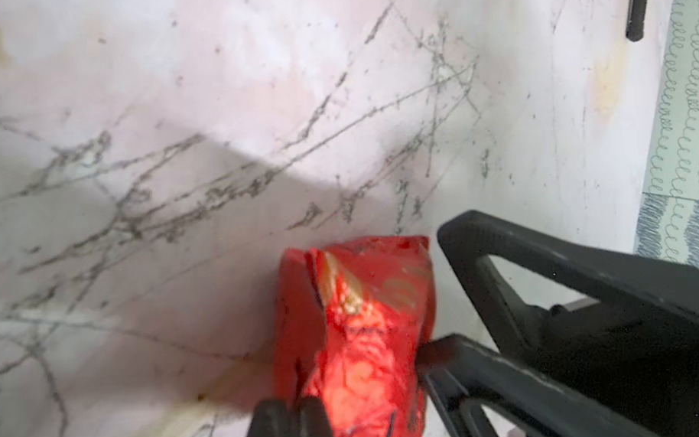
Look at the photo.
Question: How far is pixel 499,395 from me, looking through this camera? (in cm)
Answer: 13.4 cm

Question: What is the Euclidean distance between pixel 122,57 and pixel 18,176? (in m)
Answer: 0.026 m

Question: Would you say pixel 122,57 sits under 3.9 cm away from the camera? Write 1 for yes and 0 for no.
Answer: 0

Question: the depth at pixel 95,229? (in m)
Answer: 0.090 m

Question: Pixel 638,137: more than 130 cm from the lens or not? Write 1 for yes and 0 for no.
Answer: 0

